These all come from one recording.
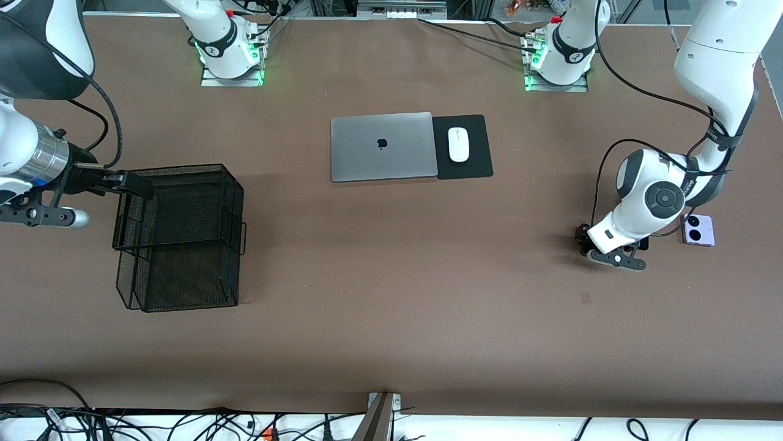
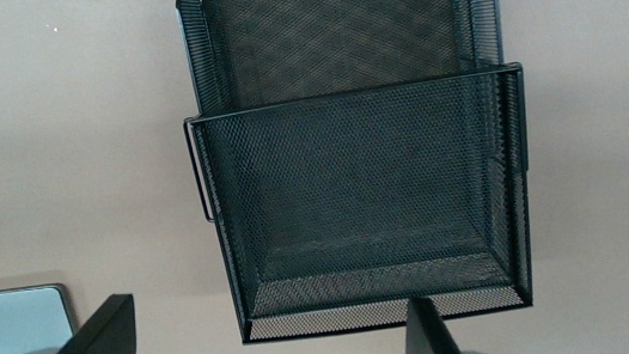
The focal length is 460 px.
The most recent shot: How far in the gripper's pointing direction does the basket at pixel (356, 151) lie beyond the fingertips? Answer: Around 33.8 cm
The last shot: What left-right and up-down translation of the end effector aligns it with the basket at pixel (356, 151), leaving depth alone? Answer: Right by 6.9 cm; up by 0.8 cm
